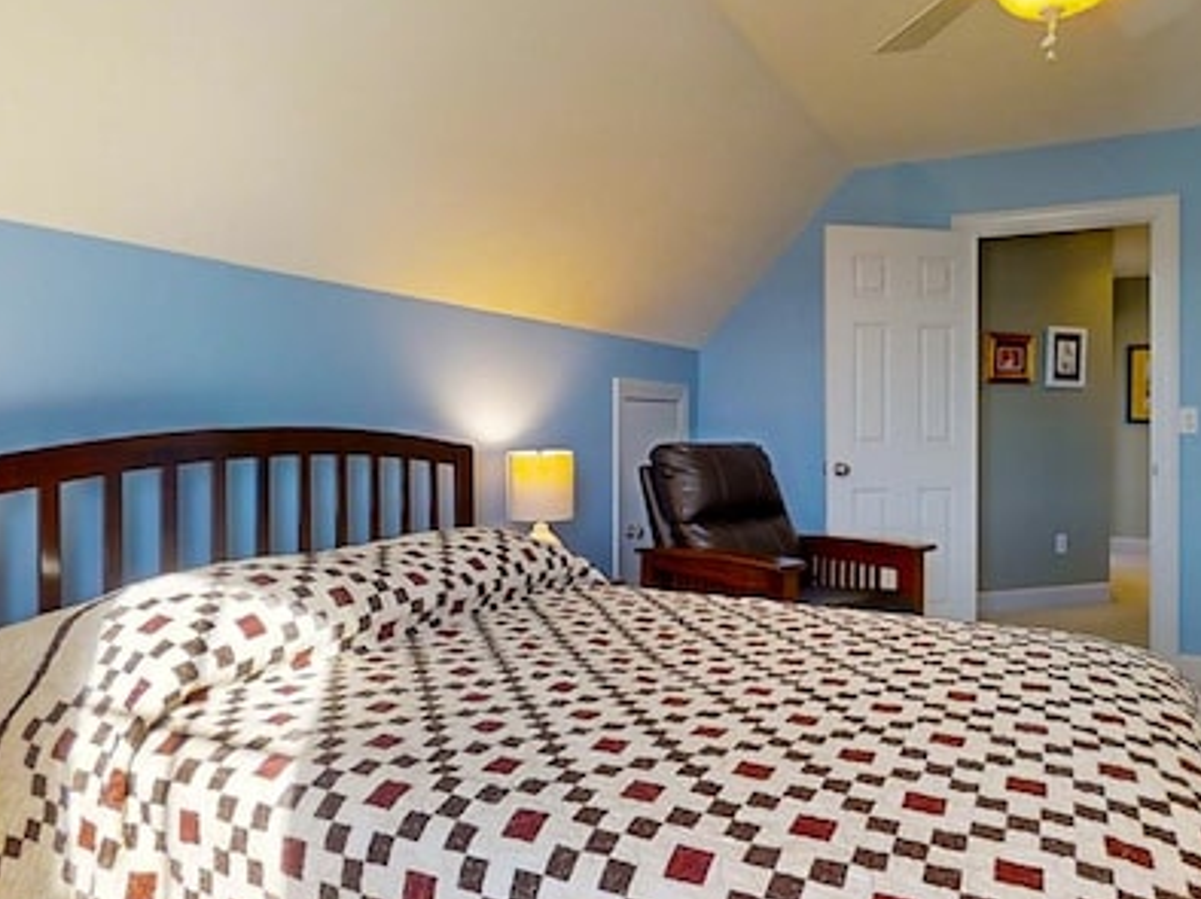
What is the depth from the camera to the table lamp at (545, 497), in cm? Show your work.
Edges: (554, 448), (555, 546)
Real size across the view: about 32.4 cm
Apparent size = sqrt((555 - 554)^2 + (546 - 448)^2) = 98 px
Focal length: about 920 px
Depth = focal length * real size / apparent size = 920 * 32.4 / 98 = 304.2 cm
